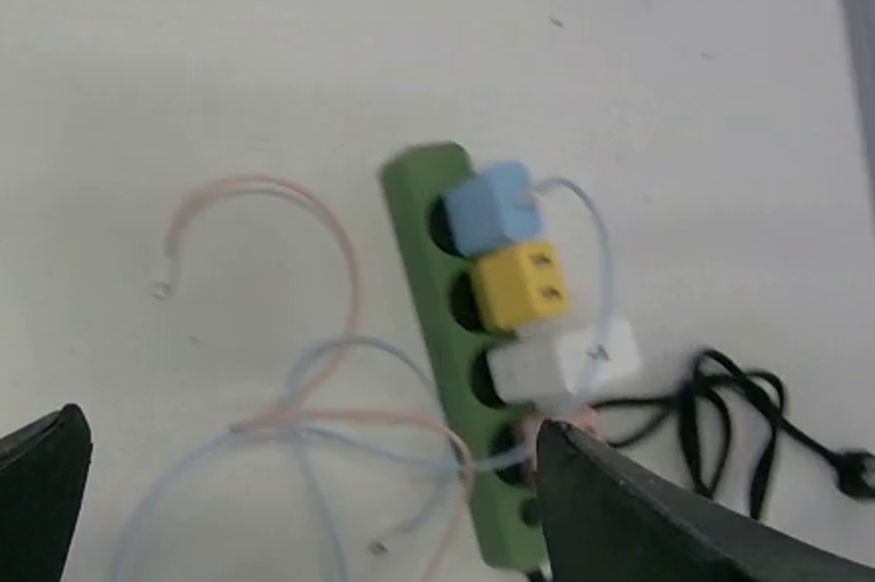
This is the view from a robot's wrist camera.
Left or right: where is the green power strip near x=420, y=173 relative to the jaws?
Answer: right
Approach-axis distance from fingertips to the green power strip near x=420, y=173, please.
Answer: 27.0 centimetres
